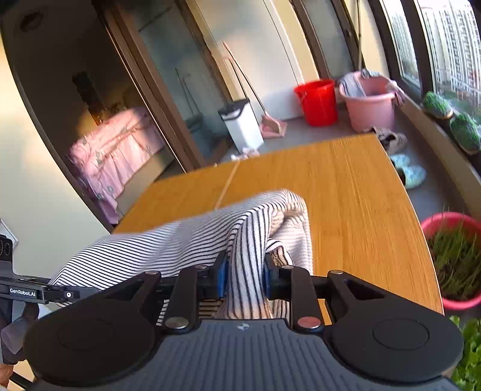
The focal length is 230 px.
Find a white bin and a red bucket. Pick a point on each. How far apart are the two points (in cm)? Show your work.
White bin: pixel (237, 115), depth ≈ 152.3 cm
Red bucket: pixel (316, 95), depth ≈ 146.5 cm
Offset in the image plane ≈ 60.3 cm
Depth offset = 152.3 - 146.5 = 5.8 cm
Total distance = sqrt(offset in the image plane^2 + depth offset^2) = sqrt(60.3^2 + 5.8^2) = 60.6 cm
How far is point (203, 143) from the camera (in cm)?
175.1
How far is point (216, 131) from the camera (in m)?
2.086
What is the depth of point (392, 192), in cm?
22.7
